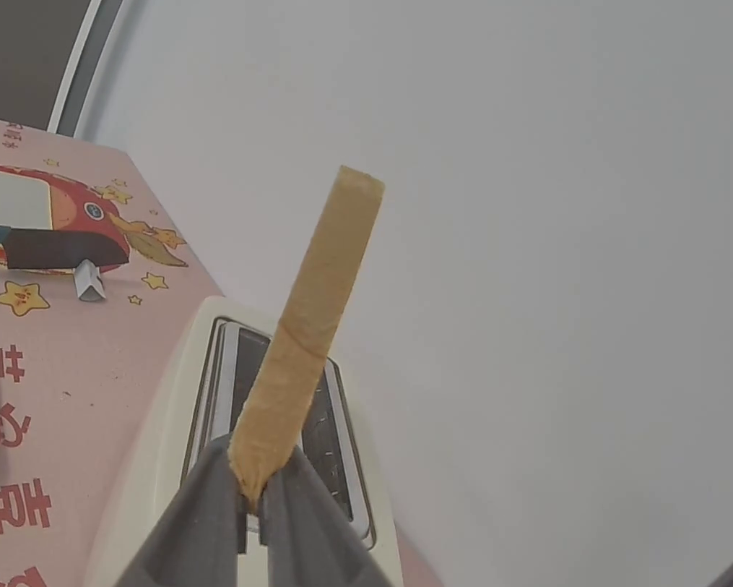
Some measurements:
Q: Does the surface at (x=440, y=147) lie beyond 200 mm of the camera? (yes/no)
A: Yes.
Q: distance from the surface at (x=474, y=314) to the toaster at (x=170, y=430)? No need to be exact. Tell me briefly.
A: Approximately 297 mm.
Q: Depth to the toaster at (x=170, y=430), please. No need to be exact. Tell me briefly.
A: About 154 mm.
